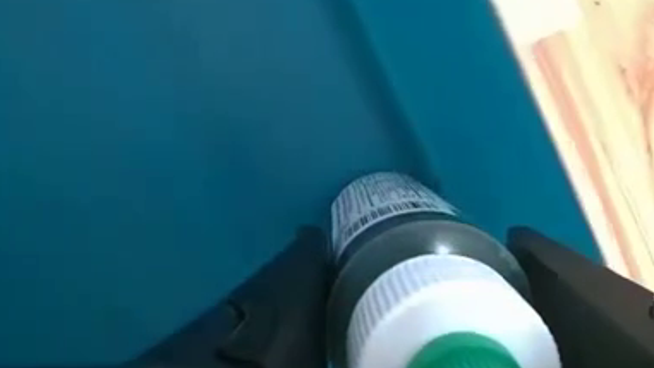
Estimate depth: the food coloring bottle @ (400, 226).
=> 0.089 meters
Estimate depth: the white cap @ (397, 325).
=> 0.072 meters
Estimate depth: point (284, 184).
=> 0.173 meters
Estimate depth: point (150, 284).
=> 0.173 meters
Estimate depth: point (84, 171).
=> 0.166 meters
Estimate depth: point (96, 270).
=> 0.170 meters
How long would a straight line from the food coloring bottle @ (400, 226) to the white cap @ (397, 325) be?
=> 0.020 meters
